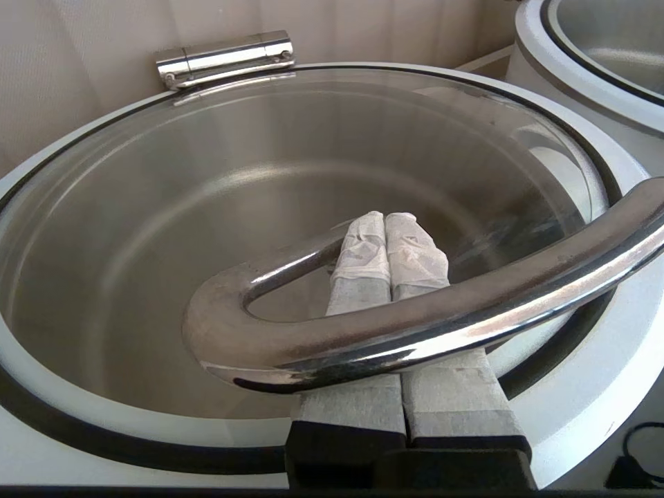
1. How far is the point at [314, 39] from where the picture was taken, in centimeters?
45 cm
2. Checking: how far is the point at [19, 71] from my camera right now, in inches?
13 in
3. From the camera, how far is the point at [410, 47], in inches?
21 in
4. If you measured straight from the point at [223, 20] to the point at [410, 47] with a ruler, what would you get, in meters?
0.23 m
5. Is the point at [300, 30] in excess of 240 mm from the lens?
Yes
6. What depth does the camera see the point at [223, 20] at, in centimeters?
40 cm
